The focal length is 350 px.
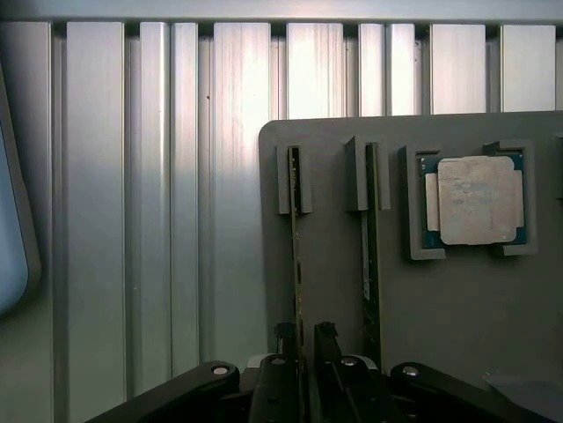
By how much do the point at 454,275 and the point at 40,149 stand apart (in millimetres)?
233

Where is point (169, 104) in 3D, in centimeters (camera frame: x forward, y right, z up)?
(19.2, -6.2, 6.2)

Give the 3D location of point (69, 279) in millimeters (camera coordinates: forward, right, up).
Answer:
(189, -116, -35)

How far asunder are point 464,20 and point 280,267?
0.562 ft

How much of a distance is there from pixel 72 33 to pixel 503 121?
24.0cm

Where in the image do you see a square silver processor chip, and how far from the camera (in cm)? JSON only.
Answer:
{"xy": [475, 202], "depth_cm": 16.8}

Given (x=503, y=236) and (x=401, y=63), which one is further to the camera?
(x=401, y=63)

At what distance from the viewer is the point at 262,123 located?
0.190m

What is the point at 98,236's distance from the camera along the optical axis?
0.189 m

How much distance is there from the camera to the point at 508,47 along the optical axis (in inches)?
7.56

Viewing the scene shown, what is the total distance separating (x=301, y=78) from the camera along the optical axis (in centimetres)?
19.1

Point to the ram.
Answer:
(297, 256)

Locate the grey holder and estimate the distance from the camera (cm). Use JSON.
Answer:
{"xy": [334, 291], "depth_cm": 18.0}

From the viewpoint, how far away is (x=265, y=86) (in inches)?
7.53

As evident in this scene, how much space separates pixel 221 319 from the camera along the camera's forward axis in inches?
7.43

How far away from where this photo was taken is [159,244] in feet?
0.625

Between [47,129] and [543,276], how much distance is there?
0.916 ft

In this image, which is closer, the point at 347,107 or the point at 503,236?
the point at 503,236

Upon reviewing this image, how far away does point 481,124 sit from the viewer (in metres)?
0.184
